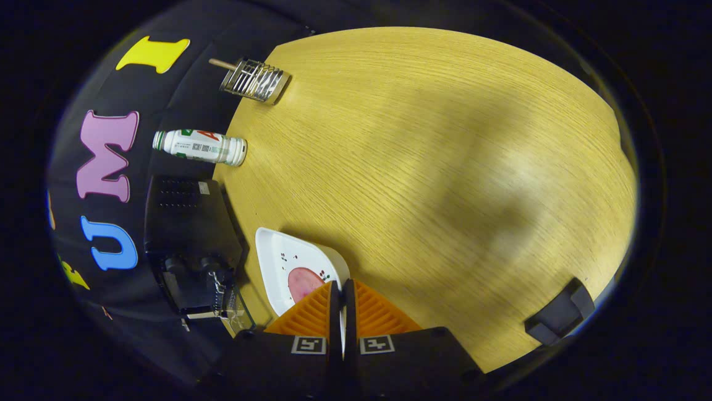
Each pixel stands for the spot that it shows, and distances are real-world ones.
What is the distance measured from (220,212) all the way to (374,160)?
1.077 feet

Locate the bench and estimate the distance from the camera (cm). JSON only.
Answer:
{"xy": [427, 156], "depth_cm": 15.8}

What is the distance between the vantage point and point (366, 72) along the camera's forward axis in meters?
0.19

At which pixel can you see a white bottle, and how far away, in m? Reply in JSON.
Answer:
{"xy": [201, 146], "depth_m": 0.281}

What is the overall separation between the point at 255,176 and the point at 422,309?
12.87 inches

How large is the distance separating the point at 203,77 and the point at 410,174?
2.359 ft

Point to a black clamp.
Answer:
[560, 313]

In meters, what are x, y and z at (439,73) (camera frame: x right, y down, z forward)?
(0.083, -0.140, 0.145)

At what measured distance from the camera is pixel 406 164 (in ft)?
0.55

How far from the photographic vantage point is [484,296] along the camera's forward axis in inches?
4.77

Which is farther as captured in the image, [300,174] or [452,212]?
[300,174]

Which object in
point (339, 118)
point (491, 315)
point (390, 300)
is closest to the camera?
point (491, 315)

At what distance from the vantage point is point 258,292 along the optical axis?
310mm

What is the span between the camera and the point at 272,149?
0.29 metres

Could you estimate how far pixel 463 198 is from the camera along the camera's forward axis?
0.14m

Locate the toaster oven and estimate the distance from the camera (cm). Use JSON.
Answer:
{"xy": [192, 242], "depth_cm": 23.4}

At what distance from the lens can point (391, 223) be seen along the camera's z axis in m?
0.17

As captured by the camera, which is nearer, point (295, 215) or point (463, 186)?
point (463, 186)

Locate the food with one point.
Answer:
[303,282]

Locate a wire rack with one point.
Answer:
[254, 80]

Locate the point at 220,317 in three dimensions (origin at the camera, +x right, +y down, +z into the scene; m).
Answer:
(-0.353, 0.356, 0.355)

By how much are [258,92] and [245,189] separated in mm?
206

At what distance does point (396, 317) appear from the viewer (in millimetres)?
91
